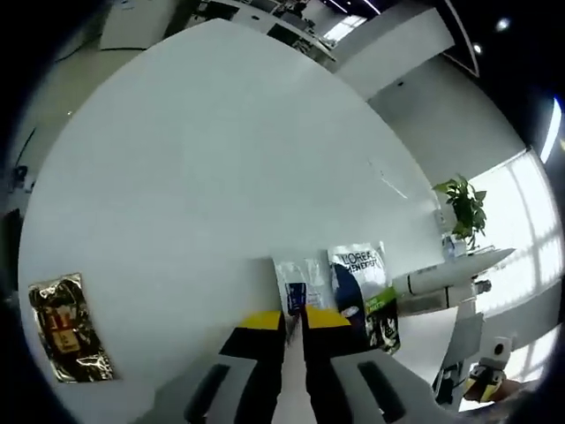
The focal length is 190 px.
In this image, the depth of pixel (132, 196) is roughly 0.084 m.
In this image, the depth of pixel (234, 87) is roughly 0.177 m.
In this image, the depth of pixel (210, 209) is roughly 0.116 m.
In this image, the depth of pixel (267, 284) is roughly 0.122 m.
